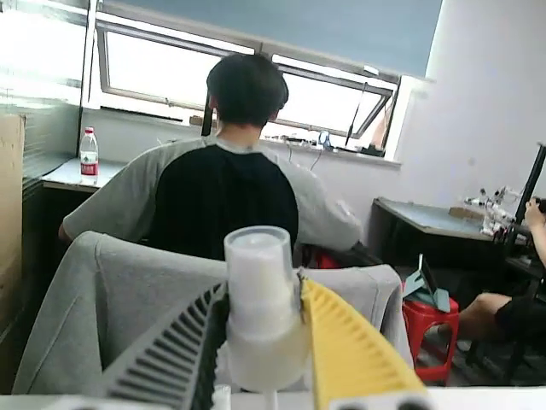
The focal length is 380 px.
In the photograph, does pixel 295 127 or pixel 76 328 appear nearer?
pixel 76 328

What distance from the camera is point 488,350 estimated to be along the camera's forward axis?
1.932 m

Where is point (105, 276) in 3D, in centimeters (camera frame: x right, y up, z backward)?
(-21.6, -8.9, -48.8)

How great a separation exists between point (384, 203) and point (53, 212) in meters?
1.664

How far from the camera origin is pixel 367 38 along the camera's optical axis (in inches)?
76.19

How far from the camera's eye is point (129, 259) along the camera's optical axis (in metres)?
0.487

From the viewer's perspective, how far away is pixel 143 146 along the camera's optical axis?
2020 mm

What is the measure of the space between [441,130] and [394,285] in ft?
6.430

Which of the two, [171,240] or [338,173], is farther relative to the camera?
[338,173]

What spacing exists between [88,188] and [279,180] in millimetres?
889

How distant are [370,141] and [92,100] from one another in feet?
5.077

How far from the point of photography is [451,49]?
2163 millimetres

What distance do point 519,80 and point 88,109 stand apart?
242.4 centimetres

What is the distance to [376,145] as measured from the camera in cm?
231.8

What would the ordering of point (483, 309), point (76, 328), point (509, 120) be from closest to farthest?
point (76, 328) → point (483, 309) → point (509, 120)

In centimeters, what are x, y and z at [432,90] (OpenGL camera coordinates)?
(88.7, 65.8, -220.3)

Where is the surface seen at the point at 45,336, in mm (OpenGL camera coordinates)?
(-295, -166, -494)

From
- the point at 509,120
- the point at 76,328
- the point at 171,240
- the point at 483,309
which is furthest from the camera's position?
the point at 509,120

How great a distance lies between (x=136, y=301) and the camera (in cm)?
49.9

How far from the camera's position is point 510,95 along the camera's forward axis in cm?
230.0

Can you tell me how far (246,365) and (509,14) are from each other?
269.8 centimetres

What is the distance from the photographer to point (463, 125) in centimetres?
229.3

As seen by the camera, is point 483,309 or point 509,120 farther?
point 509,120
